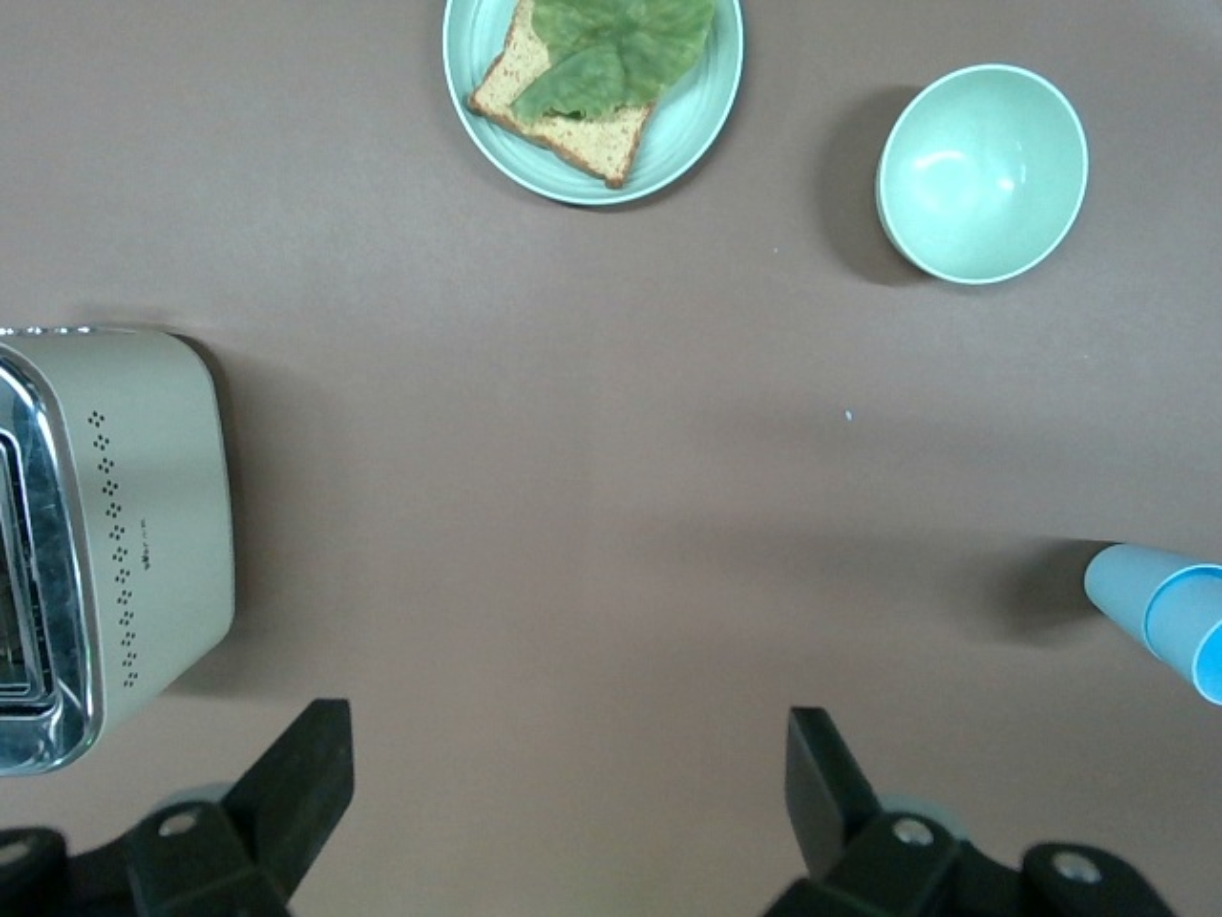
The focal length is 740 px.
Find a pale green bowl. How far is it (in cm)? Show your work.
Position in the image: (982, 170)
Edge pixels: (893, 128), (1074, 219)
Apparent size = √((1074 − 893)² + (219 − 128)²) = 203 px
Real size ≈ 13.3 cm
Distance = focal length × real size / apparent size = 740 × 13.3 / 203 = 48.5 cm
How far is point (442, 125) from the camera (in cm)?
51.8
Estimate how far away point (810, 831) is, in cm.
13.1
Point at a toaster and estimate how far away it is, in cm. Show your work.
Position in the image: (117, 524)
Edge pixels: (117, 329), (117, 723)
Apparent size = 723 − 329 = 394 px
Real size ≈ 24.6 cm
Distance = focal length × real size / apparent size = 740 × 24.6 / 394 = 46.2 cm
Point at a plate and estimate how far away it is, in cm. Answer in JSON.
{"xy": [690, 119], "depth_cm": 50.9}
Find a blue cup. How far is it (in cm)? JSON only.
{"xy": [1159, 593], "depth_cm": 49.7}
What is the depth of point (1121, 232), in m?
0.533
